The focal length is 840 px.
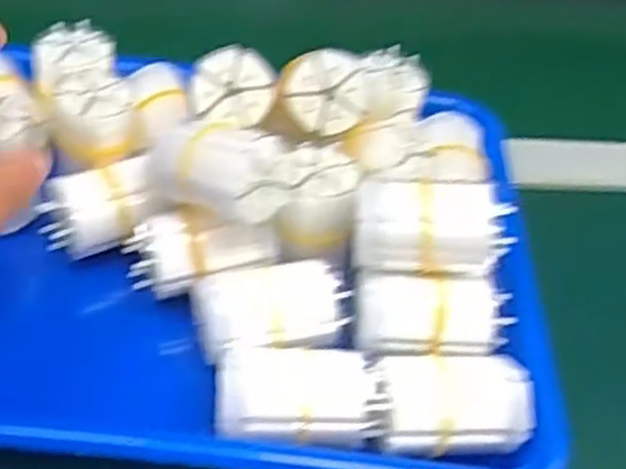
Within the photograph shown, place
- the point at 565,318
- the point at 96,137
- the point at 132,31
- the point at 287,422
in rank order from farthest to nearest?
the point at 132,31, the point at 565,318, the point at 96,137, the point at 287,422

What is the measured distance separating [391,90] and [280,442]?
0.193m

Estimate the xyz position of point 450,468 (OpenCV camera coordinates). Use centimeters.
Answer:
(5.4, 9.2, 33.6)

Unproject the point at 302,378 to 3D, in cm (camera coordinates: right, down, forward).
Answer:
(-0.4, 5.6, 32.7)

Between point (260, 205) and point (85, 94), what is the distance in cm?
11.3

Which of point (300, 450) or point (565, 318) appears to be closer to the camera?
point (300, 450)

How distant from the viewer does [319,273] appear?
1.221ft

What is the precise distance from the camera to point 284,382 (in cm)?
32.5

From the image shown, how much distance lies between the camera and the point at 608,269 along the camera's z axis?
2.735 ft

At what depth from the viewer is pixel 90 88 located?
15.99 inches

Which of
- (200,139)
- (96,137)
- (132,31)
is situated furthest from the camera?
(132,31)

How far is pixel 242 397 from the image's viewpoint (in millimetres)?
319

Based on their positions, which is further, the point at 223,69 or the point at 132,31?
the point at 132,31

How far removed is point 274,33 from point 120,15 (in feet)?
1.241

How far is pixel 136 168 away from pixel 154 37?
149.8 centimetres

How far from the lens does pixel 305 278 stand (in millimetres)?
367

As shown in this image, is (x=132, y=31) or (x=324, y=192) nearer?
(x=324, y=192)

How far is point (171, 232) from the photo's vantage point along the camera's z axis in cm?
37.2

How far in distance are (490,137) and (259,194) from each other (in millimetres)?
166

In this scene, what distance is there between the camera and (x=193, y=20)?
1845mm

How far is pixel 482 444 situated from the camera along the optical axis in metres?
0.336

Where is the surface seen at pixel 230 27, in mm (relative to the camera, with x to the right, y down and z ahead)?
(-185, -467, 1892)
